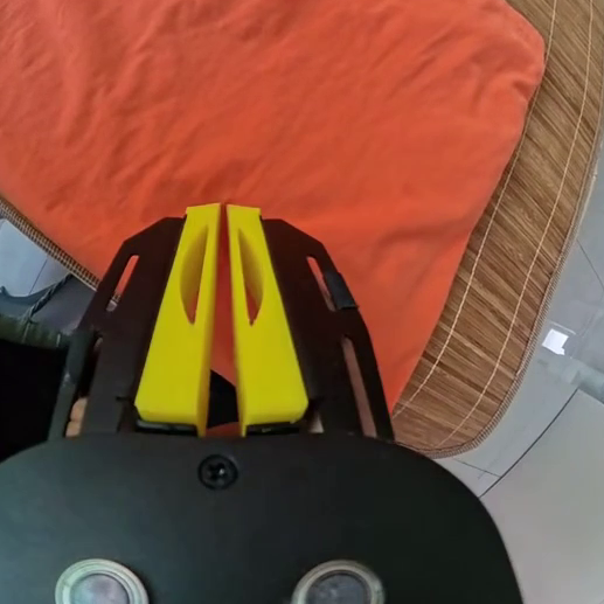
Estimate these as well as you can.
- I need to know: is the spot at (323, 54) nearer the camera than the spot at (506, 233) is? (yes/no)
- Yes.
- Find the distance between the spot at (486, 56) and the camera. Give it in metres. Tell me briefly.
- The spot at (486, 56) lies at roughly 0.181 metres from the camera.
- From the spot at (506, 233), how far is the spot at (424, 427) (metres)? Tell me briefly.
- The spot at (506, 233) and the spot at (424, 427) are 0.155 metres apart.
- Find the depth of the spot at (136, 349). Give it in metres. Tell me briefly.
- The spot at (136, 349) lies at roughly 0.067 metres from the camera.
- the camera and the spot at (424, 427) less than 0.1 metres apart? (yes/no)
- No.
